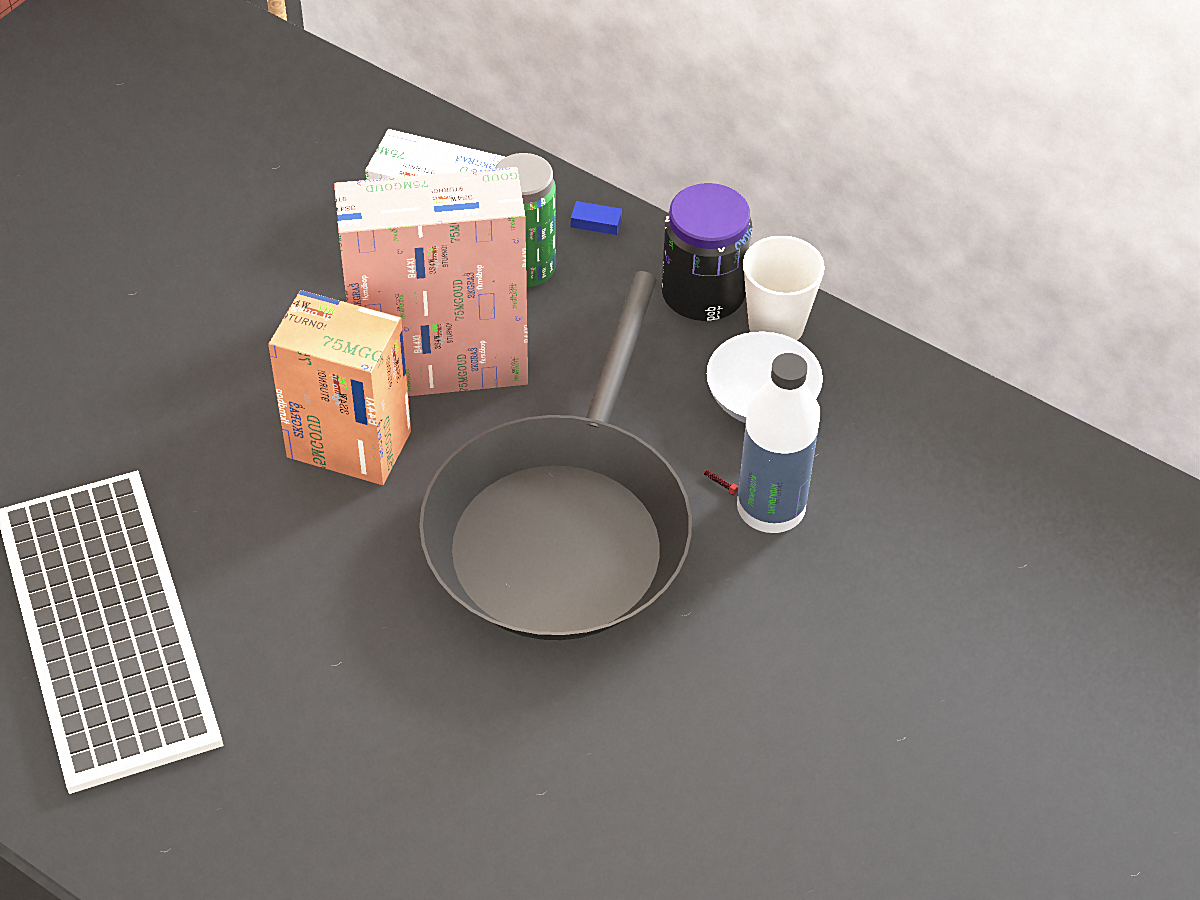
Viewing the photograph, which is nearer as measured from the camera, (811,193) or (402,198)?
(402,198)

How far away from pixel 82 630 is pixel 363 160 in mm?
626

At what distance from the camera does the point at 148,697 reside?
177.8 centimetres

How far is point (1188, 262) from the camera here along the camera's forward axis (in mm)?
2215

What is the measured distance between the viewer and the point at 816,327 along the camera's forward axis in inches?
81.42

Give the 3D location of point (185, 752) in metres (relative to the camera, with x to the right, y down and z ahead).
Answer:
(-0.344, 0.251, 1.754)

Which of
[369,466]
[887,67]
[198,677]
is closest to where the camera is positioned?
[198,677]

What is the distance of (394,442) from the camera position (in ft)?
6.356

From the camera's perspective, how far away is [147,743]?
1.751 metres

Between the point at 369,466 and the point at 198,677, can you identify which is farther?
the point at 369,466

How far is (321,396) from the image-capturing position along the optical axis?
73.44 inches

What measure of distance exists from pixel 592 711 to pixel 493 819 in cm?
13.1

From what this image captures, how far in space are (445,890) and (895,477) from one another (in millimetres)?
578

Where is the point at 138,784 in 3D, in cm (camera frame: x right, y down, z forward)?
(-38.1, 27.6, 174.6)

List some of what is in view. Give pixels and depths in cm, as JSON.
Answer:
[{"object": "box", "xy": [442, 272], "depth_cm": 187.8}, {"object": "cup", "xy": [781, 284], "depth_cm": 206.1}]

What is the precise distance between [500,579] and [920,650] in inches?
14.68

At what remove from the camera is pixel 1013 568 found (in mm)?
1894

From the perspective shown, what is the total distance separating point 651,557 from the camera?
189.0 cm
